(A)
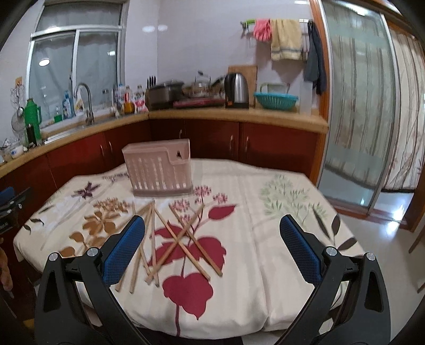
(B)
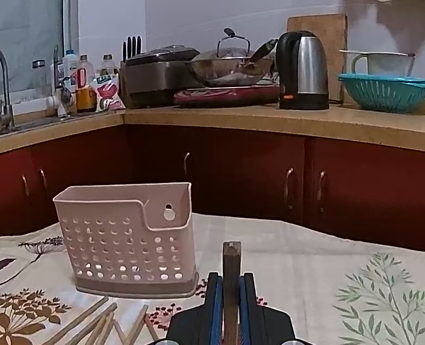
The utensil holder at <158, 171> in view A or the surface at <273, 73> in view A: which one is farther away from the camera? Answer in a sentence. Ranking the utensil holder at <158, 171> in view A and the surface at <273, 73> in view A by depth, the farther comes out as the surface at <273, 73> in view A.
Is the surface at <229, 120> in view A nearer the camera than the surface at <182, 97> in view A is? yes
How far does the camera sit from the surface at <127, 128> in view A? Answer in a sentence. Seen from the camera, the surface at <127, 128> in view A lies at a depth of 977 mm.
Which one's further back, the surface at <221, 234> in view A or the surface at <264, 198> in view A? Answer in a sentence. Comparing how far the surface at <221, 234> in view A and the surface at <264, 198> in view A are from the camera, the farther is the surface at <264, 198> in view A.
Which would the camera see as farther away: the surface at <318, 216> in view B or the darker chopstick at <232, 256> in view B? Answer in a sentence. Seen from the camera, of the surface at <318, 216> in view B and the darker chopstick at <232, 256> in view B the further one is the surface at <318, 216> in view B.
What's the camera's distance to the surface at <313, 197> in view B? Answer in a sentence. Measured from the camera, the surface at <313, 197> in view B is 762 mm away.
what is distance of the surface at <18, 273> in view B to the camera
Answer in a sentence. The camera sees the surface at <18, 273> in view B at a depth of 498 mm.
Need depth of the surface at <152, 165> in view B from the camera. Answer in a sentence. Looking through the camera, the surface at <152, 165> in view B is about 1153 mm away.
